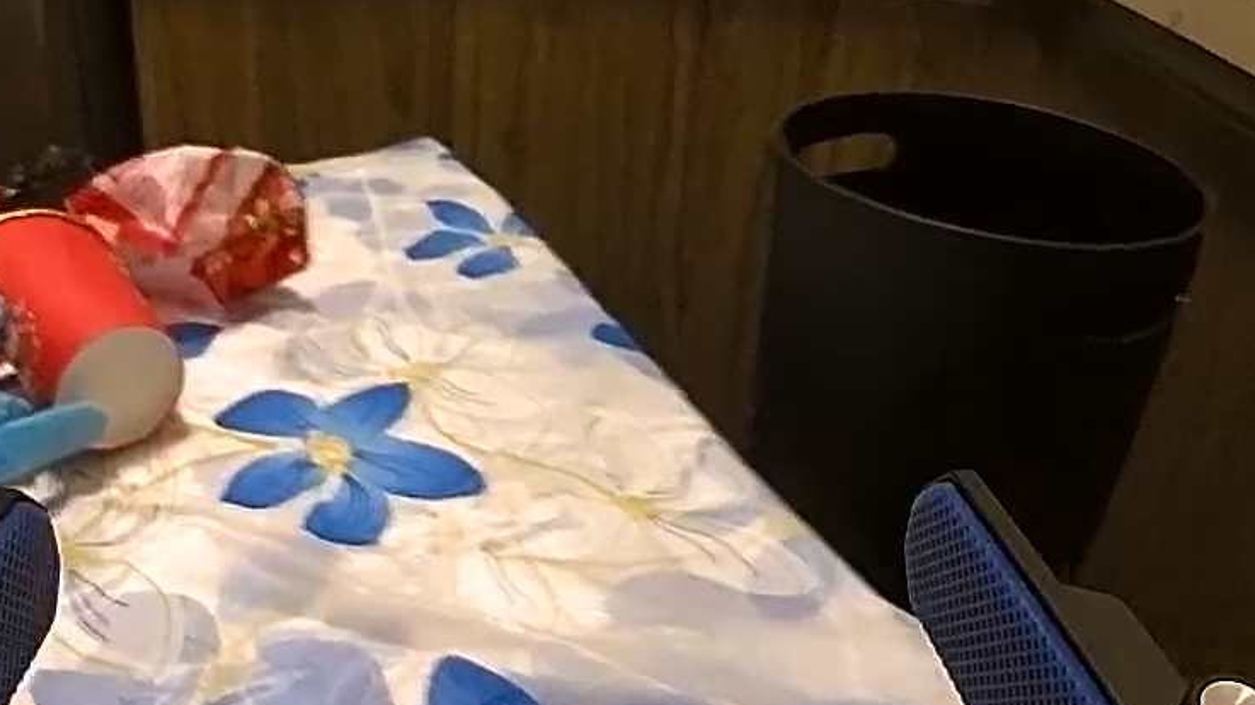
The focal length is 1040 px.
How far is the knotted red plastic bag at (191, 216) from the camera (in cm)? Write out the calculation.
Actual span ≈ 7.5 cm
Opposite edges: (159, 151), (235, 301)
Span in pixels = √((235 − 159)² + (301 − 151)²) = 168 px
Depth = focal length × actual span / span in pixels = 1040 × 7.5 / 168 = 46.4 cm
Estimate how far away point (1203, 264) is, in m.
0.590
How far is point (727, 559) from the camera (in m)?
0.320
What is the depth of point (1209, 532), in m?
0.527
